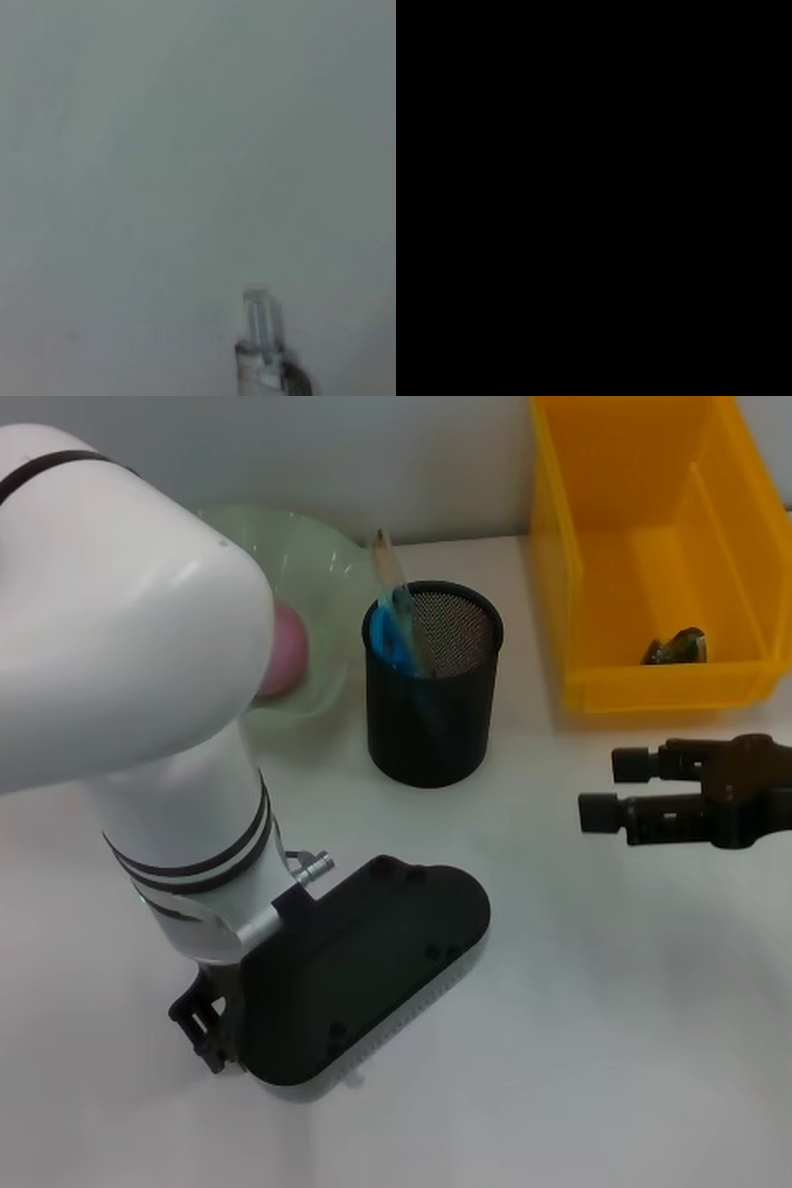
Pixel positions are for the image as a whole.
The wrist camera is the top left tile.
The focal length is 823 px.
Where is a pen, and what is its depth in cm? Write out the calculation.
Pixel: (266, 381)
Edges: (238, 376), (304, 370)
Apparent size = √((304 − 238)² + (376 − 370)²) = 66 px
Actual size ≈ 1.5 cm
Depth = focal length × actual size ÷ apparent size = 823 × 1.5 ÷ 66 = 18.7 cm
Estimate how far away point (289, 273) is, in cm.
19.2
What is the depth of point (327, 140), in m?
0.190
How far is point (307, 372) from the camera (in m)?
0.191
